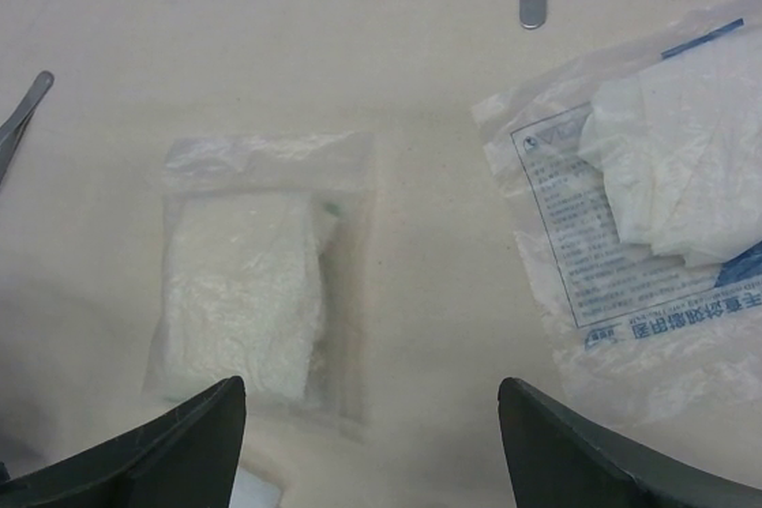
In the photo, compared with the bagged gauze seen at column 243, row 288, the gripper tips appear lower.
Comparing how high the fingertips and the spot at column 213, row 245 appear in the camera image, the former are lower.
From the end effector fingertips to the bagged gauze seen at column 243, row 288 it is 3.5 inches.
